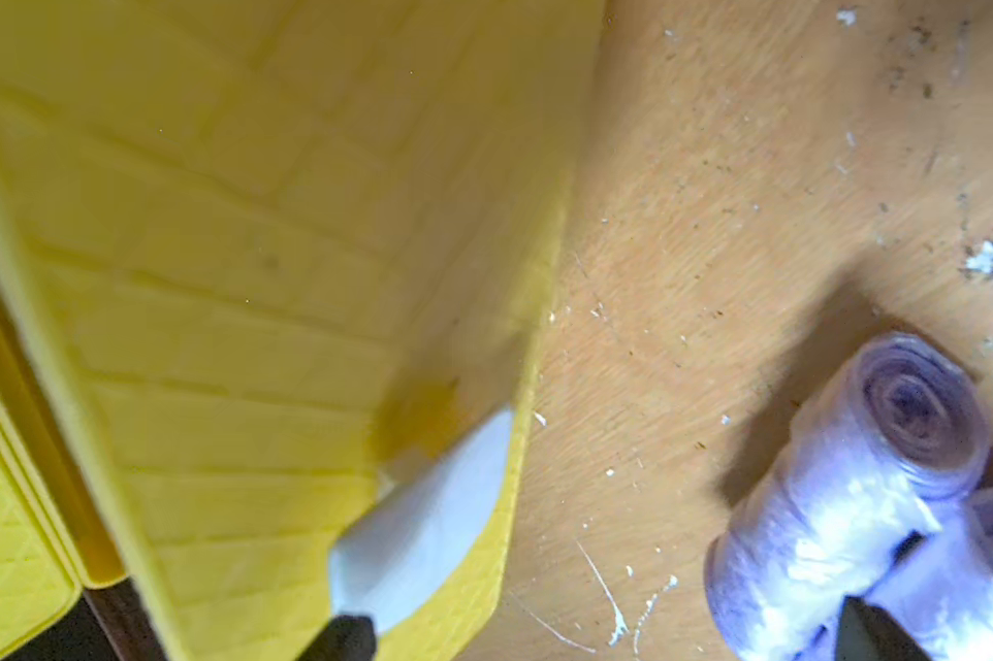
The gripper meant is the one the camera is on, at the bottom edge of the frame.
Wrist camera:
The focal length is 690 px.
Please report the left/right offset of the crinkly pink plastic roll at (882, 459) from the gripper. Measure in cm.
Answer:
Right: 6.0 cm.
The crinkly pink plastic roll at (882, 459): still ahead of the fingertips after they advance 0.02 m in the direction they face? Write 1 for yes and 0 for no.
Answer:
1
